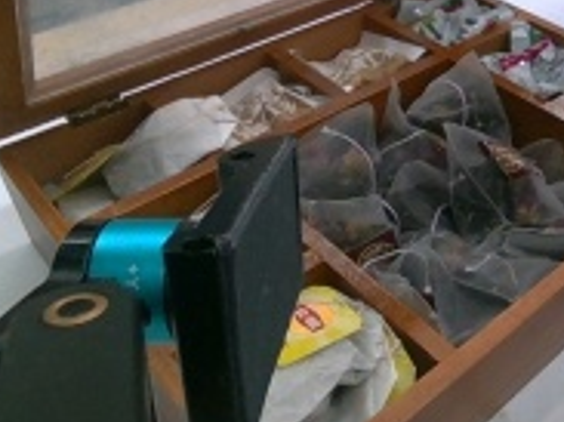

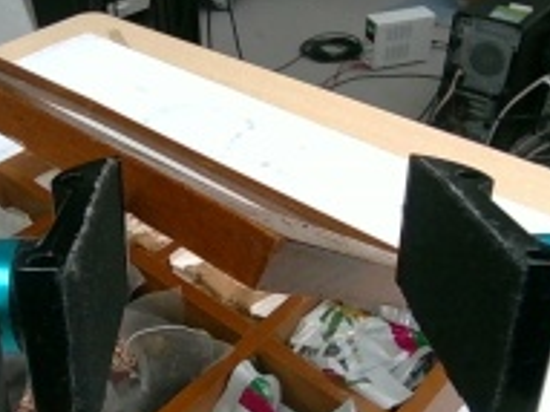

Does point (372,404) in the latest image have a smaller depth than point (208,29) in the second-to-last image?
Yes
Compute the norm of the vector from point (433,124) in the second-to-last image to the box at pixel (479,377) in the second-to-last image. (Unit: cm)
12.2 centimeters
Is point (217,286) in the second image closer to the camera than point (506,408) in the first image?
No
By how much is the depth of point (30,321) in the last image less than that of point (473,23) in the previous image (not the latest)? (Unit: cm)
26.4 centimeters
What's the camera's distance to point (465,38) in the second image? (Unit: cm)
152.1 centimeters
